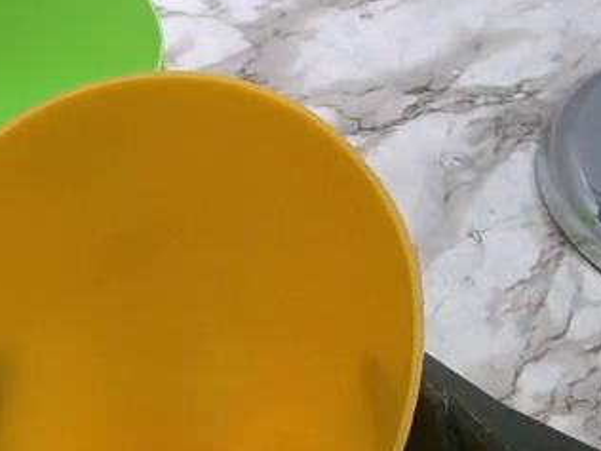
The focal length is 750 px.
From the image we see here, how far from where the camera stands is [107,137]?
0.404ft

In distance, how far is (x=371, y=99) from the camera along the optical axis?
40.9cm

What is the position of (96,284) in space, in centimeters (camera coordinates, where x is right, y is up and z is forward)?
(-3.9, -1.1, 14.0)

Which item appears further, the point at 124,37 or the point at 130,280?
the point at 124,37

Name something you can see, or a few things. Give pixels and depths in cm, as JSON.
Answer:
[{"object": "bowl", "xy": [156, 373], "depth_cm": 15.2}]

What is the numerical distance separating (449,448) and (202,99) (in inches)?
2.56

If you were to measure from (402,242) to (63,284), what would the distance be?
0.06 m

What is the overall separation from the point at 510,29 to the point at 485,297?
174 millimetres

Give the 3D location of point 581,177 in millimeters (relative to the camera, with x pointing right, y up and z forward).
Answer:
(131, 22, 368)

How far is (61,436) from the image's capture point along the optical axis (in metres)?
0.13

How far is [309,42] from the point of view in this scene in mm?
428

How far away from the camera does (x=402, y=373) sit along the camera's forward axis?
11.2 centimetres

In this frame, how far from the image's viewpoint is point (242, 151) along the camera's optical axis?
0.13m

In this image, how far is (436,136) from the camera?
1.308ft

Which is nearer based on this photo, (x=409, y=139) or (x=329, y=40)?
(x=409, y=139)

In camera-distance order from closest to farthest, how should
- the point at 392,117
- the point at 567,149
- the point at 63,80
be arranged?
the point at 63,80 < the point at 567,149 < the point at 392,117

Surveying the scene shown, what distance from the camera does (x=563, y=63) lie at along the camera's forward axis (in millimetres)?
431
